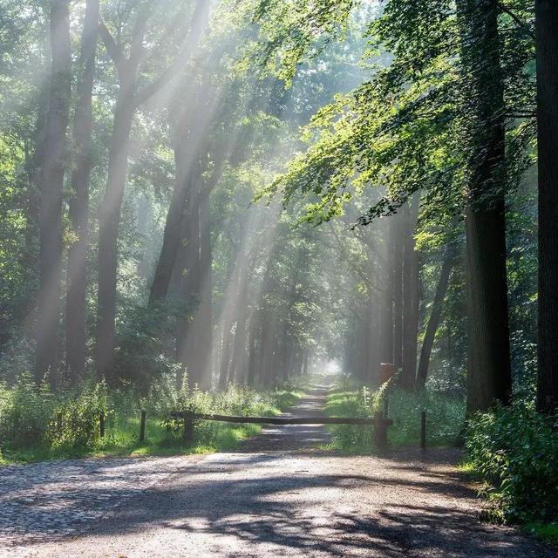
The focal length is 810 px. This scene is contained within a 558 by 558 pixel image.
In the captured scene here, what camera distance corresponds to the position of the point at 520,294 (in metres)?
28.4

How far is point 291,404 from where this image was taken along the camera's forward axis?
1848 inches

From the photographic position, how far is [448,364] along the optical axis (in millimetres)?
48656

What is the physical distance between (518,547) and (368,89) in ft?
30.5

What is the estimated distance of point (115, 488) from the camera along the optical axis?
39.5ft

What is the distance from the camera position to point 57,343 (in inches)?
1024

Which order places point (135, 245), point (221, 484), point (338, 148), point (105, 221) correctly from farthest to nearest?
point (135, 245) → point (105, 221) → point (338, 148) → point (221, 484)

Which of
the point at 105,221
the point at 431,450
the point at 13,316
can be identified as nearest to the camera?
the point at 431,450

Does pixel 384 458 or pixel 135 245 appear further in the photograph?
pixel 135 245

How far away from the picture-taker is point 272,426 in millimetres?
31109

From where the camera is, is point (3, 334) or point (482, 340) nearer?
point (482, 340)

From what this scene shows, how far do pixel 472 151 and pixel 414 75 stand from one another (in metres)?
1.72

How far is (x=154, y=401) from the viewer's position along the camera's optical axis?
86.5 feet

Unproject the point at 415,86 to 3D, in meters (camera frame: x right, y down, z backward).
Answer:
(2.69, -3.78, -15.94)

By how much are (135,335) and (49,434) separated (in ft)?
38.9

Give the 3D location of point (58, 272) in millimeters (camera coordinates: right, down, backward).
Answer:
(-6962, -207, -25609)

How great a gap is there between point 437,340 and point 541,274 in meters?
38.3

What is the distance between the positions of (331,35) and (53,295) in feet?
44.0

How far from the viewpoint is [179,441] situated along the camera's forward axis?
754 inches

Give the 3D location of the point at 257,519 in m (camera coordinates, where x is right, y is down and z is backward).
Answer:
(-0.24, 2.75, -9.27)

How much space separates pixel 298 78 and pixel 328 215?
2800cm

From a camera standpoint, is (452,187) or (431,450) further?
(431,450)

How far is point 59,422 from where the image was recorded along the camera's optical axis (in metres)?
17.9
